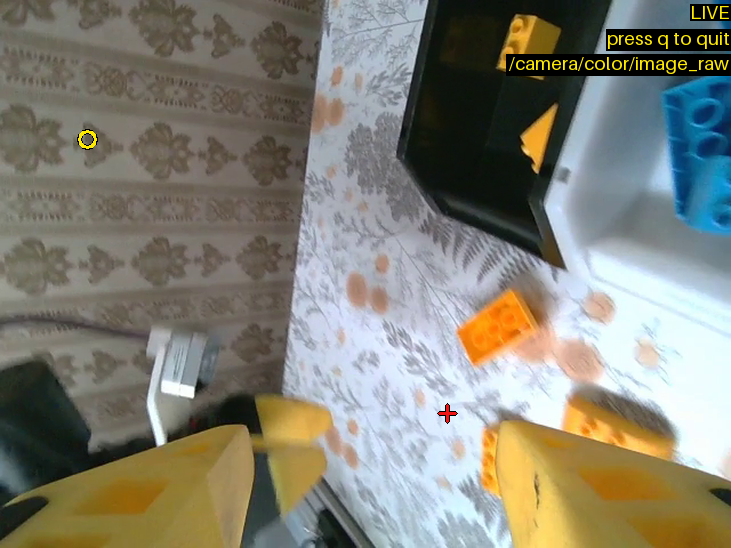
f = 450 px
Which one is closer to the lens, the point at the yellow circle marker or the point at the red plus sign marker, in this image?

point at the red plus sign marker

